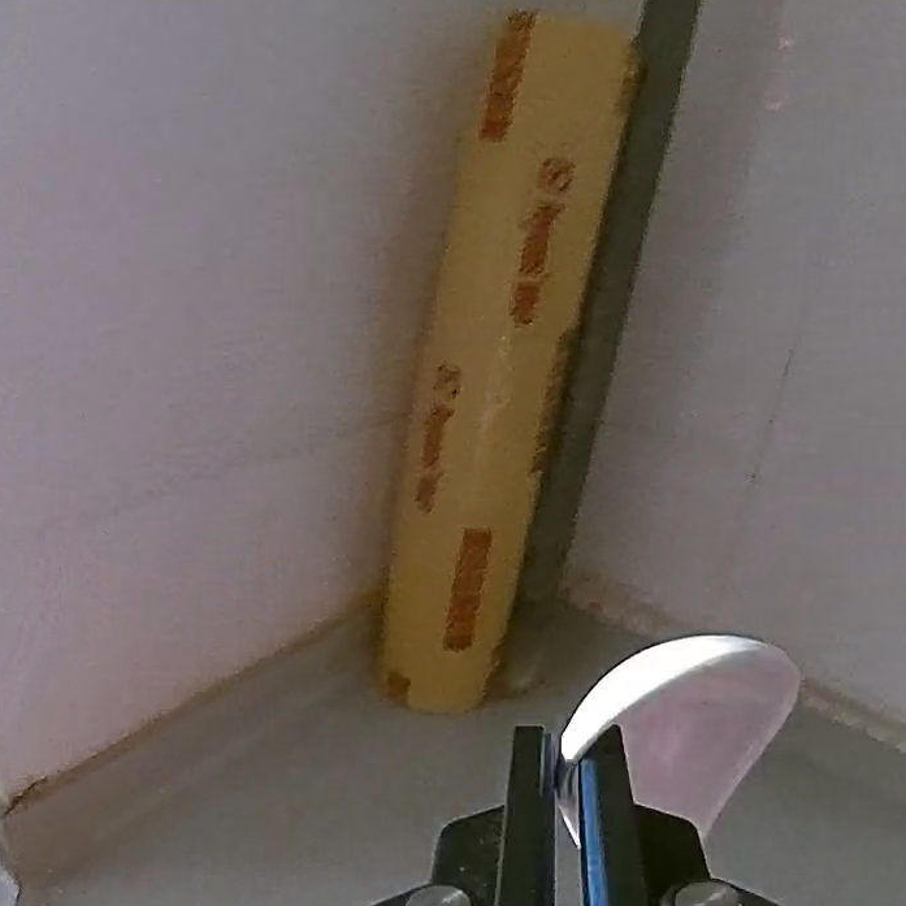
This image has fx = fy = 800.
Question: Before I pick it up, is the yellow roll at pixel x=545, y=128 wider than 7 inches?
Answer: No

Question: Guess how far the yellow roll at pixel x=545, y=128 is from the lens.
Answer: 14.8 inches

